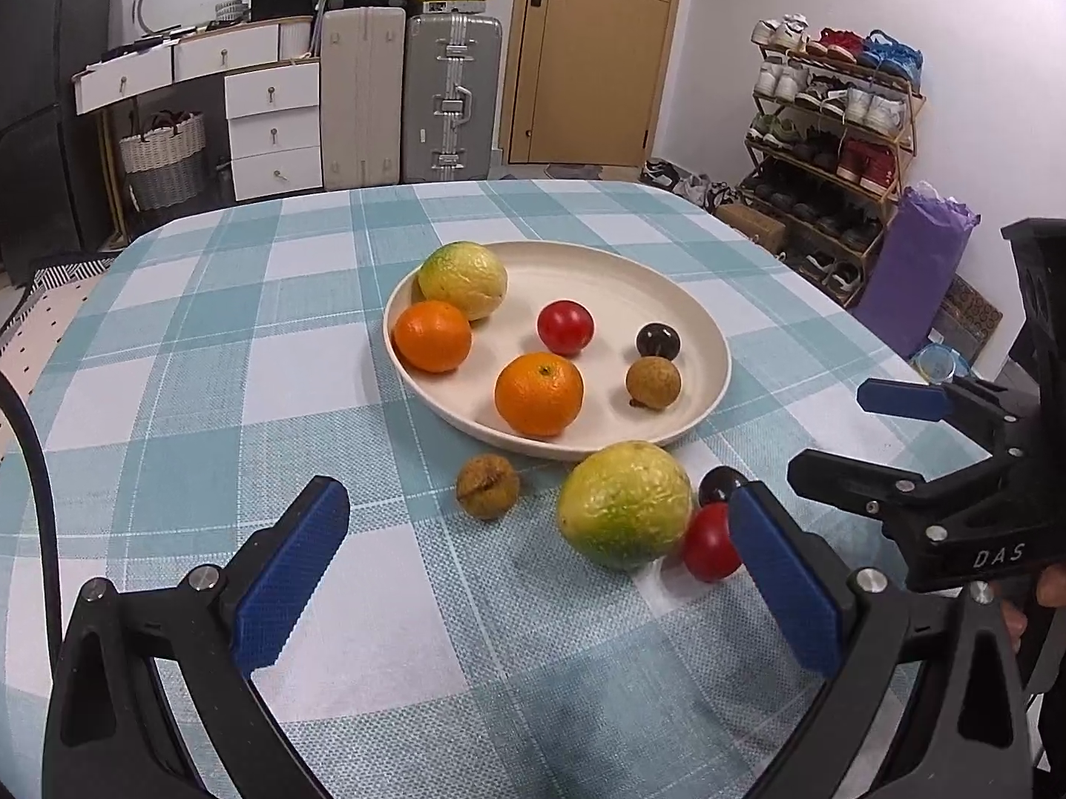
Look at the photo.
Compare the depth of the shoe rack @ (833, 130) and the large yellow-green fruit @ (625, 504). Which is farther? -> Probably the shoe rack.
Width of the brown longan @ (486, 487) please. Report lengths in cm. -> 2.8 cm, roughly.
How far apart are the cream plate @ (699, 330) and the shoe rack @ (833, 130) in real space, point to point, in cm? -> That's roughly 178.9 cm.
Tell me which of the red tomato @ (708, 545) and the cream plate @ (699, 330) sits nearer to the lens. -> The nearer one is the red tomato.
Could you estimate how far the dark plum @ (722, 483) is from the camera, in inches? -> Roughly 7.8 in from the viewpoint.
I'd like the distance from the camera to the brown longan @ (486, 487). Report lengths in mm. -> Roughly 178 mm.
